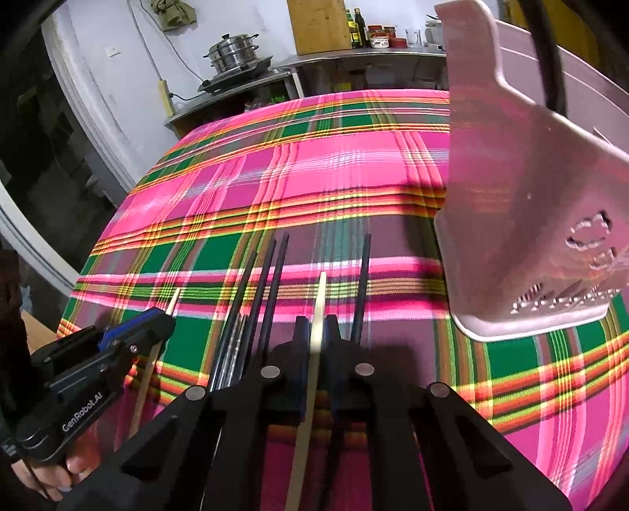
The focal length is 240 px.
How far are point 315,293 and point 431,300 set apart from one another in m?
0.067

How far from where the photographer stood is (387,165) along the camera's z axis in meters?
0.196

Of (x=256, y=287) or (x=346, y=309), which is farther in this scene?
(x=256, y=287)

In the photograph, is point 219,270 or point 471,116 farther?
point 219,270

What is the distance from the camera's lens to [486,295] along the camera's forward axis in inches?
3.39

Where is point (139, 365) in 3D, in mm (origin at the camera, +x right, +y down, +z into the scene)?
(-134, 79, 140)

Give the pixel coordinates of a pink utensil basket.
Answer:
(523, 219)

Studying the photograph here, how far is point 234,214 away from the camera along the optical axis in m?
0.209

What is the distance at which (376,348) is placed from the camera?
0.114m

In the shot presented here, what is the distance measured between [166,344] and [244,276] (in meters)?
0.079

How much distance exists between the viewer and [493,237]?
73 mm

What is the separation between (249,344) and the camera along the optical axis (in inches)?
5.22

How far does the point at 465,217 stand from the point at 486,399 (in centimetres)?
9.3

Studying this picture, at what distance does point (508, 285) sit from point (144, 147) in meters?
1.395

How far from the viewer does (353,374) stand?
7.6 cm

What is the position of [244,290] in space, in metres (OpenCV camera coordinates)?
(-0.046, 0.017, 0.156)

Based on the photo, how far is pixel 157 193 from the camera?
0.980 feet

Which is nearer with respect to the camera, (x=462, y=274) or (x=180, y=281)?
(x=462, y=274)
